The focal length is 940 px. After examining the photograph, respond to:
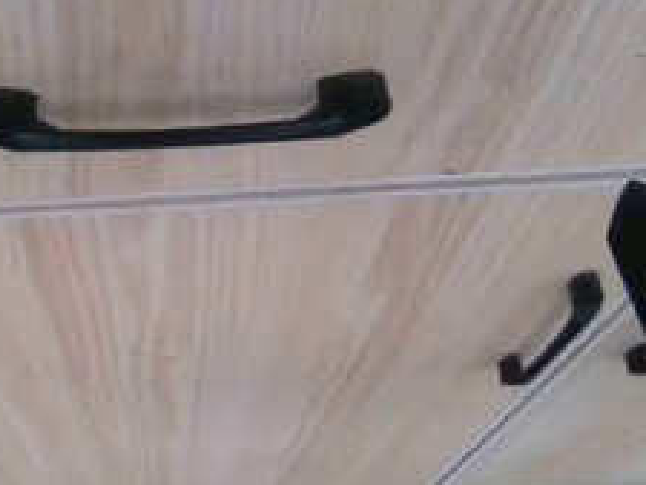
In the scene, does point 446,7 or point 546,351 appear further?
point 546,351

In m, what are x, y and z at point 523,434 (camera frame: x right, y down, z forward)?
(0.139, 0.136, 0.709)

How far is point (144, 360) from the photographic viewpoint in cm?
48.7

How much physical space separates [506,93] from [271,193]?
3.54 inches

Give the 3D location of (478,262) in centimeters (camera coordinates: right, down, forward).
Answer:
(6.5, 0.8, 43.1)

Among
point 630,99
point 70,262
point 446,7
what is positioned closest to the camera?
point 446,7

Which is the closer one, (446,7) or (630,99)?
(446,7)

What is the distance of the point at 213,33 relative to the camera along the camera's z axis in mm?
268

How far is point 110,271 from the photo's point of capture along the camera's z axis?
390 mm

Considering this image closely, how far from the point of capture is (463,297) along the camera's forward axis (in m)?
0.463

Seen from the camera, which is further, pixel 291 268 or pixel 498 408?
pixel 498 408

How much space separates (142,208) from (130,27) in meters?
0.102

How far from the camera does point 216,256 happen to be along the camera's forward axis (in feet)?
1.285

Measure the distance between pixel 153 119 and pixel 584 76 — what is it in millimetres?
134

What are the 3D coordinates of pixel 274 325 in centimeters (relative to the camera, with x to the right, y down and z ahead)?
(-2.4, 4.0, 46.5)

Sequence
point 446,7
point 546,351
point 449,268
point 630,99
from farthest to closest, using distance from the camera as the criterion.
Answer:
point 546,351
point 449,268
point 630,99
point 446,7

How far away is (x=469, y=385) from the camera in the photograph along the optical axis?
1.923 feet

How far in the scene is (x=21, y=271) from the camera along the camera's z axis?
1.244 feet

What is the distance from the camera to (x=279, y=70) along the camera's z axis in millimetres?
288

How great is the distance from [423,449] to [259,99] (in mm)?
466

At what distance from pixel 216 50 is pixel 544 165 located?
141 mm

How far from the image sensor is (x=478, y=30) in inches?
11.24

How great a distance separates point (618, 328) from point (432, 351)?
0.096 metres
